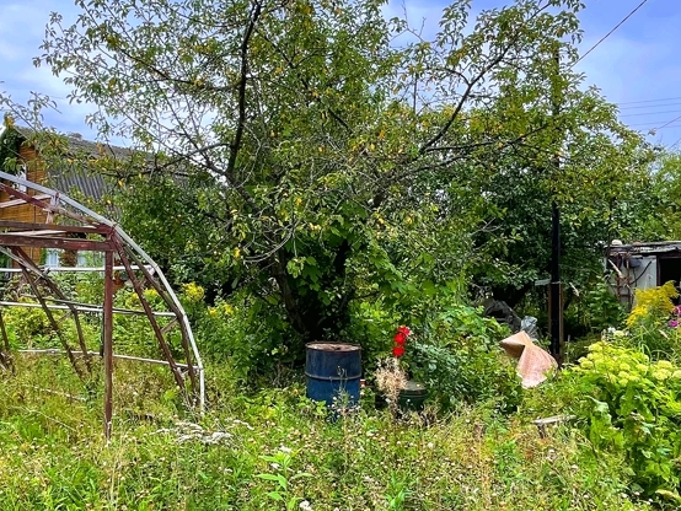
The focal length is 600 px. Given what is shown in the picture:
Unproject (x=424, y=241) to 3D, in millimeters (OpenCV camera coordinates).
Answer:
(776, -129, 5960)

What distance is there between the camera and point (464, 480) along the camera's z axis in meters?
3.64

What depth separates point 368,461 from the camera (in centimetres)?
366

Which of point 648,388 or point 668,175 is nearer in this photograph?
point 648,388

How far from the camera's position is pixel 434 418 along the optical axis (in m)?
5.31

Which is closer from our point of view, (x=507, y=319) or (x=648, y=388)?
(x=648, y=388)

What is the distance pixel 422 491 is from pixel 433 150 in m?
3.46

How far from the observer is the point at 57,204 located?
490 centimetres

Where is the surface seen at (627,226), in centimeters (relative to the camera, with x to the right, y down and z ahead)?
(479, -47, 1077)

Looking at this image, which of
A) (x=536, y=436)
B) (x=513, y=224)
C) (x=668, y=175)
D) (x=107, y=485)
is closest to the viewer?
(x=107, y=485)

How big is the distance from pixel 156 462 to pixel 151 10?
4.26m

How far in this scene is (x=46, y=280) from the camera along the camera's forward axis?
18.1 ft

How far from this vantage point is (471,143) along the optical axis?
6.16 meters

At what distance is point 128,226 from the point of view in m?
6.15

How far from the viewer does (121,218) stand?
6.20 meters

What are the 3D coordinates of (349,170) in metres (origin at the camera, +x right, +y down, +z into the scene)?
(0.04, -0.73, 5.22)

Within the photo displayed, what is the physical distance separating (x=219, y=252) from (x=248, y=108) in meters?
1.41

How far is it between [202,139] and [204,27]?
1.04 m

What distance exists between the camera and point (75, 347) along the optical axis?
7.55 meters

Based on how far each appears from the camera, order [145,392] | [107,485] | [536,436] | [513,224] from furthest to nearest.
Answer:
[513,224] → [145,392] → [536,436] → [107,485]

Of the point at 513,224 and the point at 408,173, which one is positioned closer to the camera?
the point at 408,173

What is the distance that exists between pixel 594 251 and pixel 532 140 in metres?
5.01

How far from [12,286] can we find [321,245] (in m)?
5.05
